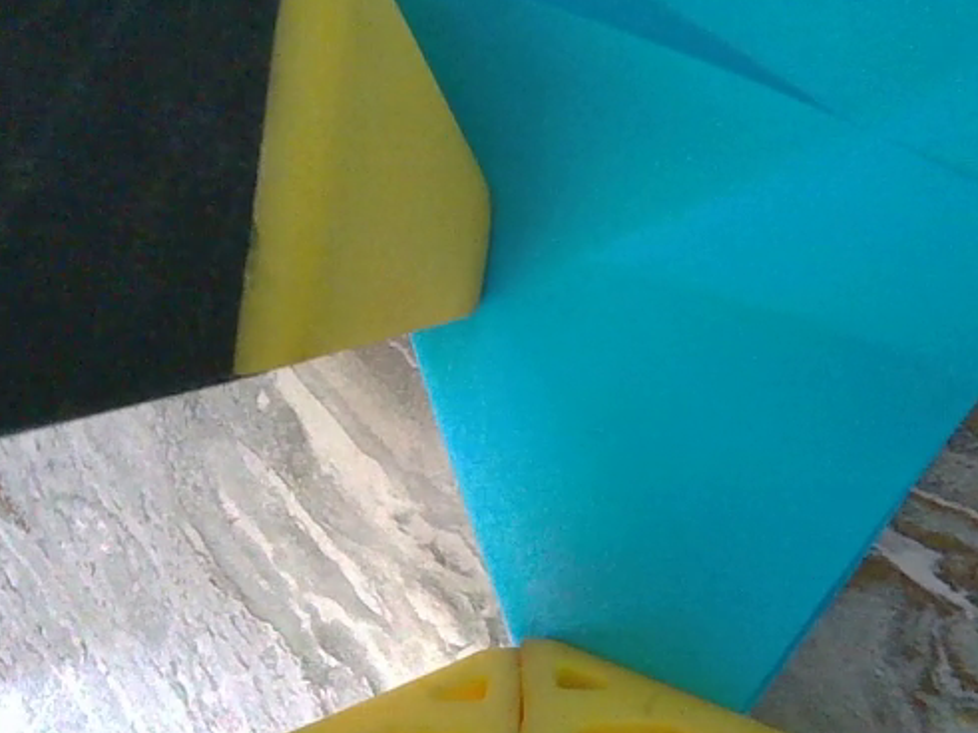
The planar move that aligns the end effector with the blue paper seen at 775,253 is 0.9 inches to the right and 2.0 inches up.
